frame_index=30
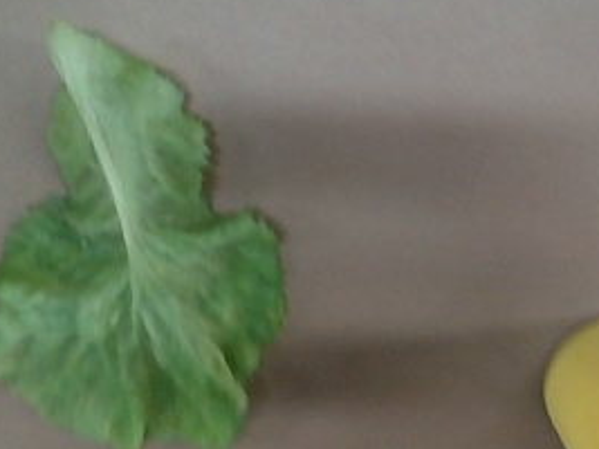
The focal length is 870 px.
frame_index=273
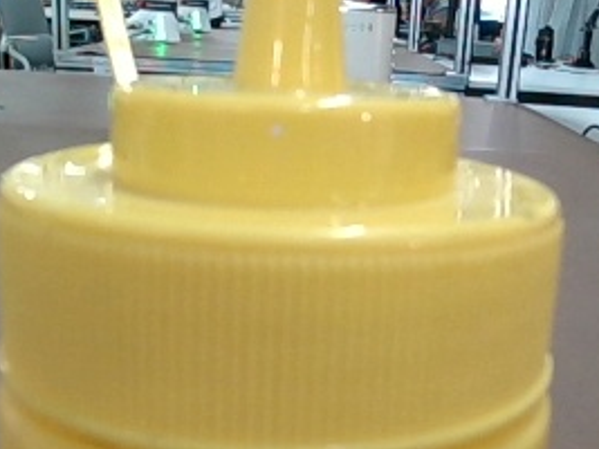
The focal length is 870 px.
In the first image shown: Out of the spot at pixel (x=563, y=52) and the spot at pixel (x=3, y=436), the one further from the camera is the spot at pixel (x=3, y=436).
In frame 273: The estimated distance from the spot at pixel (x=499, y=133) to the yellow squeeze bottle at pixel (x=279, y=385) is 132.2 cm.
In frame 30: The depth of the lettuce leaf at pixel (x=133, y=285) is 33.9 cm.
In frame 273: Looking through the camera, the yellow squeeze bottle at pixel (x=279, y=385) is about 7.4 cm away.
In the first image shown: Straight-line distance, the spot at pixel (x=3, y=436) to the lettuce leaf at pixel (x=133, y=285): 10.3 cm.
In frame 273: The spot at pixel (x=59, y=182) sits 8.5 cm from the camera.
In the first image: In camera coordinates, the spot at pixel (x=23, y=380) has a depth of 35.7 cm.
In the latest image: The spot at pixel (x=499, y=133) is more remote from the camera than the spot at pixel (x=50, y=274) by 127.0 cm.
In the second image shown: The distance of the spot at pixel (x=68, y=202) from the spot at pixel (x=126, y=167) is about 0.7 cm.
